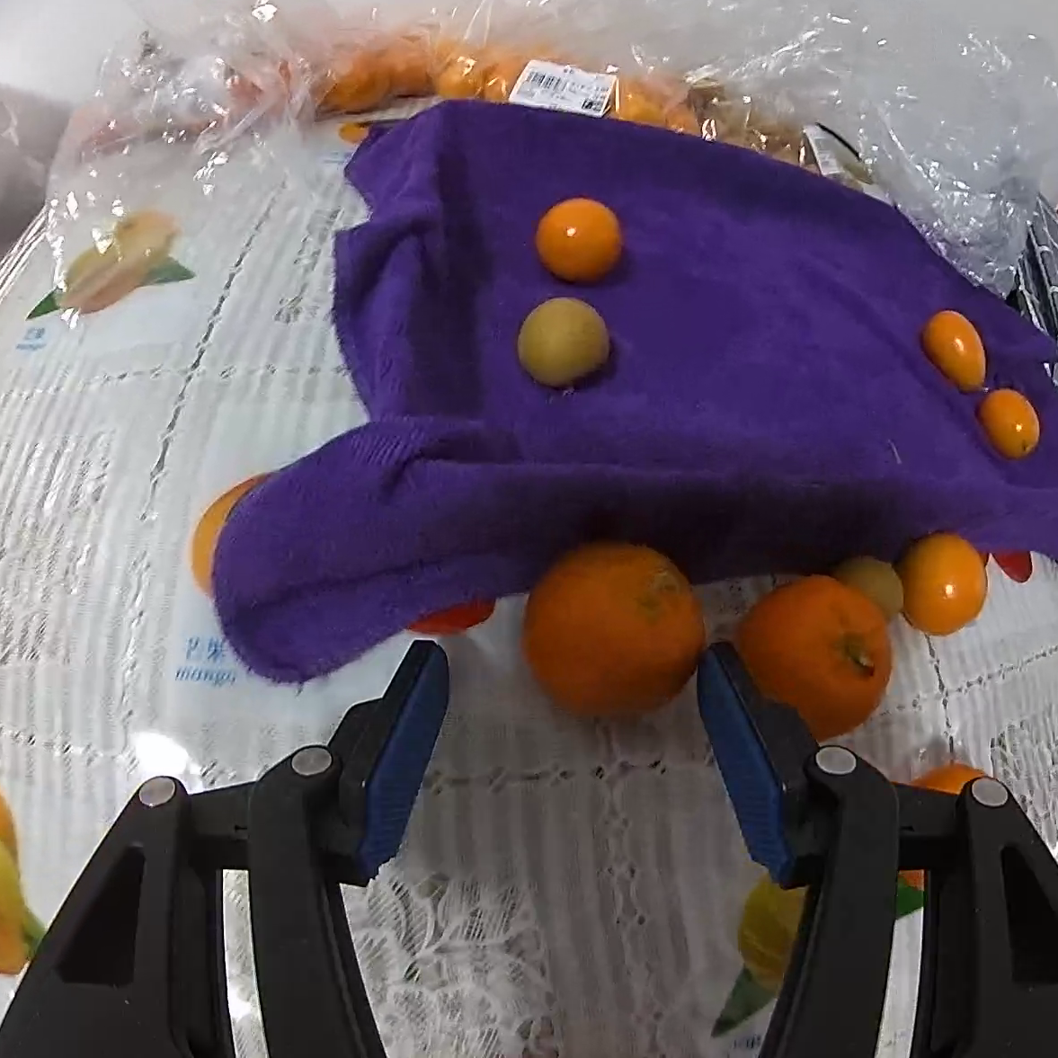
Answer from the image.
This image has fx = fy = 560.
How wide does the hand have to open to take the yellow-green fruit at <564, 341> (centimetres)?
2.8
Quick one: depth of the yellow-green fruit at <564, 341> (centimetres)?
15.1
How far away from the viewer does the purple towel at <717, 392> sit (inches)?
7.2
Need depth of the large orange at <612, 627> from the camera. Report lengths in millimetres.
108
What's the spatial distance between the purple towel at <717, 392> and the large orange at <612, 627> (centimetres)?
10.6
